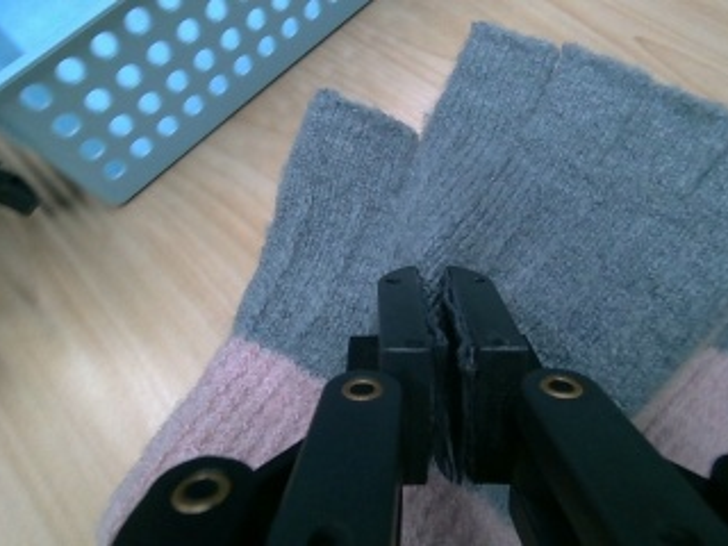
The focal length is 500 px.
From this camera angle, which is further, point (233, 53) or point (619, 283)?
point (233, 53)

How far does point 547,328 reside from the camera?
0.18 meters

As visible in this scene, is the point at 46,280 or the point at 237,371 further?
the point at 46,280

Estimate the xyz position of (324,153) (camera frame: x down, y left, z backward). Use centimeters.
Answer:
(-5.1, 1.7, -21.4)

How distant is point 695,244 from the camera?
0.576 feet

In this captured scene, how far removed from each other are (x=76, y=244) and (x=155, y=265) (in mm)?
44

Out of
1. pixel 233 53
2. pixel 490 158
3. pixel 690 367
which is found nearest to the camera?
pixel 690 367

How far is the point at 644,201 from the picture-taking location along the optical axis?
18.5 centimetres

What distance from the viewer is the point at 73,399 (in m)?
0.21

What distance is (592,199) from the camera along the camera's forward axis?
190 mm

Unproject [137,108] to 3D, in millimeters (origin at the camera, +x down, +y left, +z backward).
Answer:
(-69, 94, -209)

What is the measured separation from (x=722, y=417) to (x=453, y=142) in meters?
0.14

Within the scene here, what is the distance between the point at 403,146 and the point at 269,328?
94 millimetres

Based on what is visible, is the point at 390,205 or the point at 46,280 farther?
the point at 46,280

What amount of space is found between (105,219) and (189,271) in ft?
0.18

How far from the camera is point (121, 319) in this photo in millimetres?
218

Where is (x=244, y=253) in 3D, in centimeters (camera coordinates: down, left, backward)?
(-0.9, 5.2, -22.1)

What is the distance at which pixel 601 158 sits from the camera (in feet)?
0.64

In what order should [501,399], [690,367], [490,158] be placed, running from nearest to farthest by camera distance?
[501,399] → [690,367] → [490,158]

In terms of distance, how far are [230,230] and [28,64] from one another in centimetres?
9.3

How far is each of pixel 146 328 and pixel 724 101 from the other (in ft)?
0.91

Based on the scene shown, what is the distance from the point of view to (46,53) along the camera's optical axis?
0.17m

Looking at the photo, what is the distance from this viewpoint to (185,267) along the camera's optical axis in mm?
223
